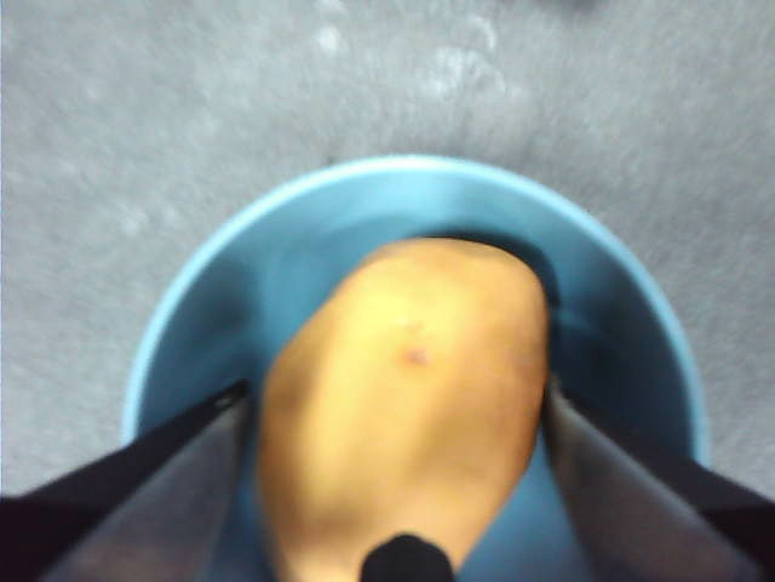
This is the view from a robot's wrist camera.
The blue bowl near 365,206 is how far from the camera?
[A] 0.086 meters
[B] 0.137 meters
B
the tan potato near 412,365 less than 0.07 meters from the end effector fingertips
[A] Yes
[B] No
A
Which side of the fingers is the blue bowl near 365,206 on, and how far over?
0.008 meters left.
